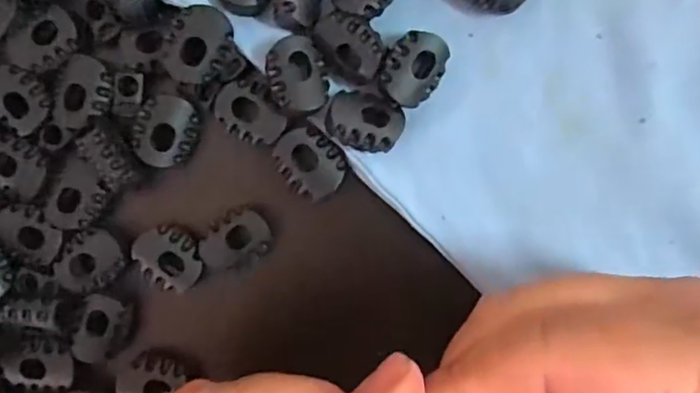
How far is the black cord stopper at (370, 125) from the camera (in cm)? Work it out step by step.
Edge pixels: (325, 122), (405, 122)
Actual size ≈ 2.3 cm
Apparent size = 405 - 325 = 80 px
Focal length ≈ 610 px
Distance from the camera = focal length * actual size / apparent size = 610 * 2.3 / 80 = 17.5 cm
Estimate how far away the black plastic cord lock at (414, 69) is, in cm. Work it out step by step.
Edge pixels: (432, 33), (397, 103)
Actual size ≈ 2.2 cm
Apparent size = sqrt((432 - 397)^2 + (103 - 33)^2) = 78 px
Distance from the camera = focal length * actual size / apparent size = 610 * 2.2 / 78 = 17.2 cm
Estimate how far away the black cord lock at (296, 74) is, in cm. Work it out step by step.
Edge pixels: (297, 35), (298, 113)
Actual size ≈ 2.1 cm
Apparent size = sqrt((298 - 297)^2 + (113 - 35)^2) = 78 px
Distance from the camera = focal length * actual size / apparent size = 610 * 2.1 / 78 = 16.4 cm
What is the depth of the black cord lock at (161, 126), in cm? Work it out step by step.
Edge pixels: (164, 94), (164, 167)
Actual size ≈ 2.1 cm
Apparent size = 167 - 94 = 73 px
Distance from the camera = focal length * actual size / apparent size = 610 * 2.1 / 73 = 17.5 cm
